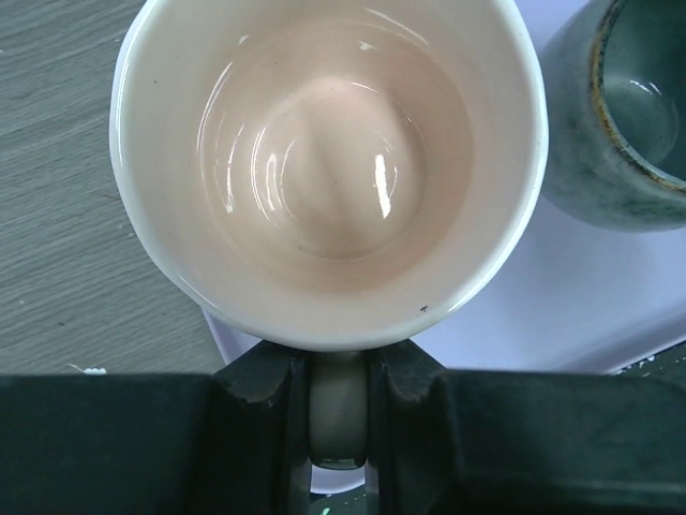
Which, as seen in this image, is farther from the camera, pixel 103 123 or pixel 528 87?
pixel 103 123

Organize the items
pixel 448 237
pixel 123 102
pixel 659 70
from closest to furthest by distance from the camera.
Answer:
pixel 123 102 → pixel 448 237 → pixel 659 70

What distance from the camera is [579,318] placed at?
0.762 feet

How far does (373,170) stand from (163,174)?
61 millimetres

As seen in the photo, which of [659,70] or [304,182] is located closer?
[304,182]

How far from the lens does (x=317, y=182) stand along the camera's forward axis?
131mm

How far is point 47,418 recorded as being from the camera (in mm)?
32

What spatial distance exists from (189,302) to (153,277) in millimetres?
22

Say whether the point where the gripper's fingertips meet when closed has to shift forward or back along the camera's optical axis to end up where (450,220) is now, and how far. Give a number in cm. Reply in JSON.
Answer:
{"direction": "back", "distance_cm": 3.4}

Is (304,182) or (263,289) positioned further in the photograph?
(304,182)

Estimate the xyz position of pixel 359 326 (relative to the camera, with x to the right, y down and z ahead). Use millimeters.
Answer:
(4, 15, 94)

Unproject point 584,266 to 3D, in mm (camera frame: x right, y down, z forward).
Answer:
(134, 4, 232)

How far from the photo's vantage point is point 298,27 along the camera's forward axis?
113mm

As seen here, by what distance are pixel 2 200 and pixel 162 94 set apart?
0.574ft

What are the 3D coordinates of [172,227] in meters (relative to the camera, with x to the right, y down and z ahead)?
(-0.040, -0.007, 0.098)

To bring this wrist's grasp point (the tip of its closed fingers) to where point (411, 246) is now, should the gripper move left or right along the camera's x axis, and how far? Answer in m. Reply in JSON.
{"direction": "right", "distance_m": 0.022}

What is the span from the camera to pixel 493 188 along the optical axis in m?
0.102

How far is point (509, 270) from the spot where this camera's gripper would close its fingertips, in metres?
0.123

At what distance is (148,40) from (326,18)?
0.151 ft

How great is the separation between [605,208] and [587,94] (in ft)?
0.140

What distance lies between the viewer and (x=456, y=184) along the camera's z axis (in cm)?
11.8

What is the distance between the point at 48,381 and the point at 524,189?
0.295 ft

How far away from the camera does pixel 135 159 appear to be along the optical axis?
93mm

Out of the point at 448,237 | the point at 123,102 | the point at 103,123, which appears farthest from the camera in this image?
the point at 103,123

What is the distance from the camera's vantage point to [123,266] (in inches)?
8.59

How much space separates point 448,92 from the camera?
0.374ft

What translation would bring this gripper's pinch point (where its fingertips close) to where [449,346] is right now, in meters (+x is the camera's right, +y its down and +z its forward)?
(0.060, 0.030, 0.078)
